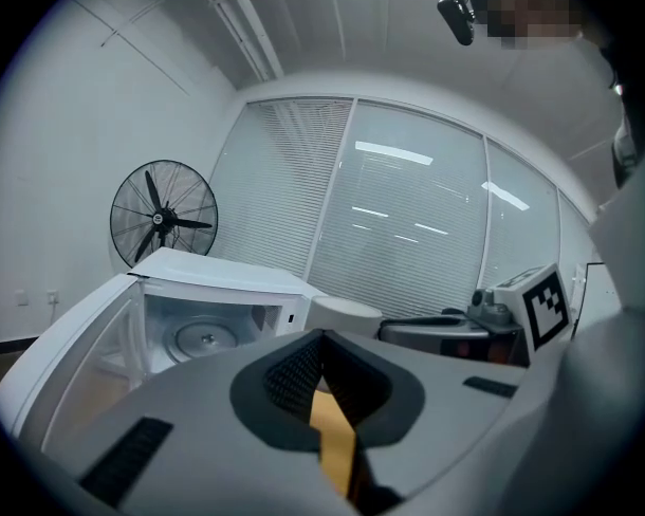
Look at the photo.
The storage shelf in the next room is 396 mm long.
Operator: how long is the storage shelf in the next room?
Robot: 396 mm
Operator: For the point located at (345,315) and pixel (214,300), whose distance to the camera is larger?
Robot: I think pixel (214,300).
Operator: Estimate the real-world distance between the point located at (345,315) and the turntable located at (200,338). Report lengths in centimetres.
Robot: Close to 44.6 cm.
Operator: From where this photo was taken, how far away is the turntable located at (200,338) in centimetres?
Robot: About 34.6 cm from the camera.
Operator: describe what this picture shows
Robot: A fisheye wrist view over a gripper shows an open white microwave, a black fan by a white wall, and large glass panels with blinds.
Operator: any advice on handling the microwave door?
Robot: Swing it gently along its hinge arc and don't push down on it while it's open.
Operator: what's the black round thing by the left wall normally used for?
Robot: moving air to cool a room
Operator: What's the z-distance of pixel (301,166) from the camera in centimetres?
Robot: I'd estimate 100.7 cm.
